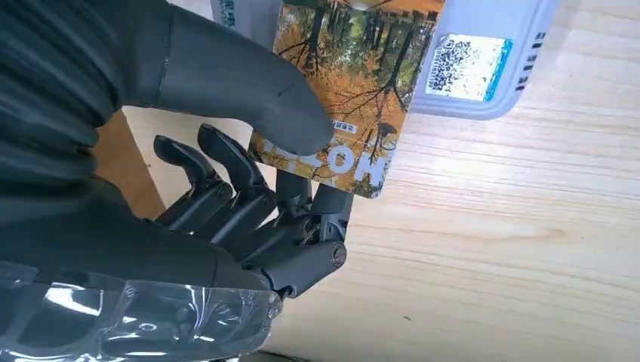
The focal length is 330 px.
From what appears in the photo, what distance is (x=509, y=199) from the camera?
198 millimetres

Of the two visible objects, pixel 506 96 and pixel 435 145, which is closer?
pixel 506 96

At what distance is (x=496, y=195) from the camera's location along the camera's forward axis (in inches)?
7.83

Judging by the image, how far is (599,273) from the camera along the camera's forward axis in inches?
8.51

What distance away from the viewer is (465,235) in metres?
0.219

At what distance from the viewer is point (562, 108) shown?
16.5 centimetres

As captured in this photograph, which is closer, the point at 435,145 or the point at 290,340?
the point at 435,145

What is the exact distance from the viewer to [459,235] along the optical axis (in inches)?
8.67

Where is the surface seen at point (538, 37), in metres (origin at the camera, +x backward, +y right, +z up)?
(-0.129, 0.087, 0.058)

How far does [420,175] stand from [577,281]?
139 millimetres

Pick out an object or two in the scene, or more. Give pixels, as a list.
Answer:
- pale grey sensor box [491,61]
- card [349,90]

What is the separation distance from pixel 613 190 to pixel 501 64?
115mm

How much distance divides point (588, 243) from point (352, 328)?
0.636 ft

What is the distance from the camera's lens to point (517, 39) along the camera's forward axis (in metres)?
0.130

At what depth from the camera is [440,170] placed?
19.6 centimetres

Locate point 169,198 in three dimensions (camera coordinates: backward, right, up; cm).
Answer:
(-26.7, -12.4, -1.3)

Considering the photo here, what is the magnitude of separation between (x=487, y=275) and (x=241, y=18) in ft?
0.756

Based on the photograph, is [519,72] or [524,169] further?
[524,169]
